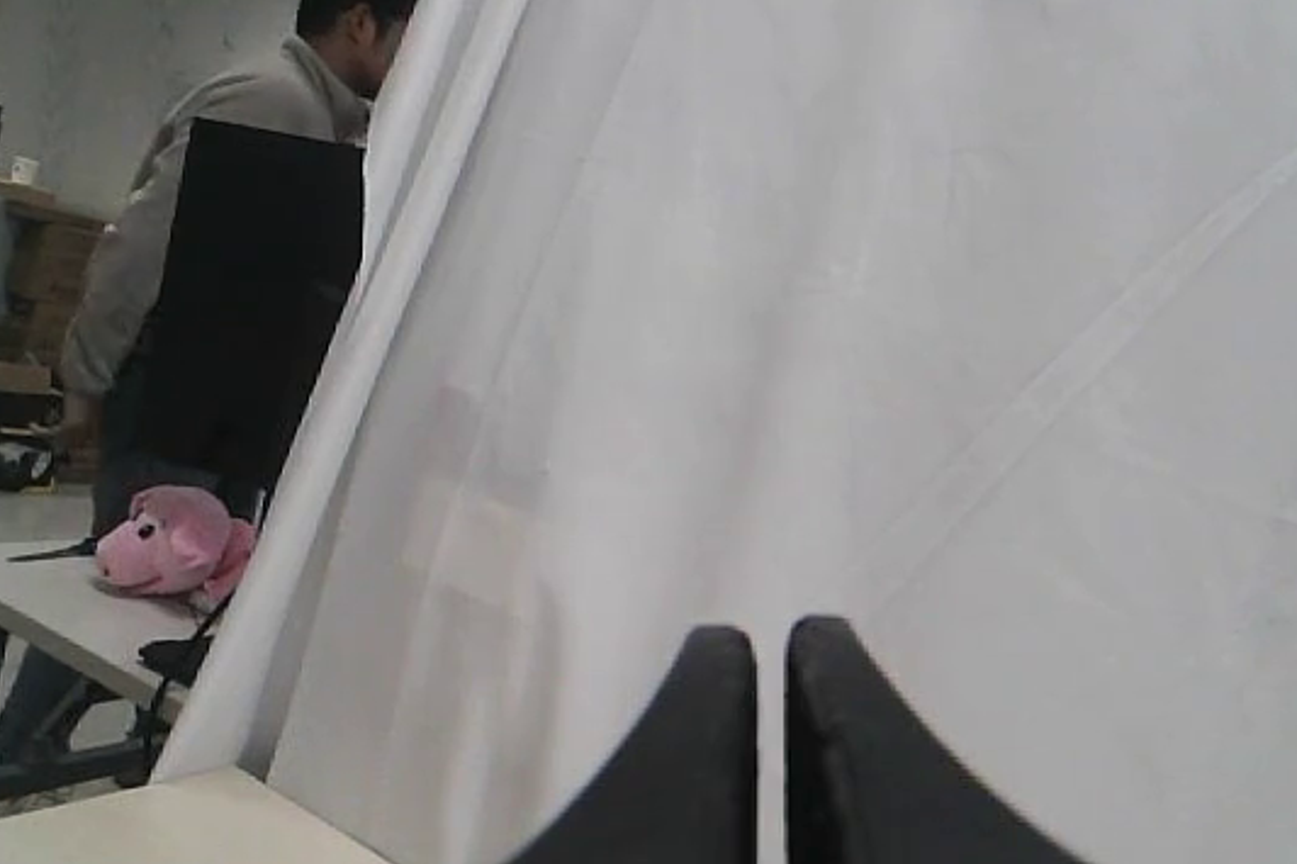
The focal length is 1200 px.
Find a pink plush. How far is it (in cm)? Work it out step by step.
Pixel: (181, 543)
Endpoints: (166, 595), (186, 488)
Size in pixels = sqrt((186 - 166)^2 + (595 - 488)^2) = 109 px
Physical size: about 11.0 cm
Depth = focal length * physical size / size in pixels = 1200 * 11.0 / 109 = 121.1 cm
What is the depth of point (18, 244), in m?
3.47
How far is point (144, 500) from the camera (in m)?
1.24
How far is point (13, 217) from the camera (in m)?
3.45
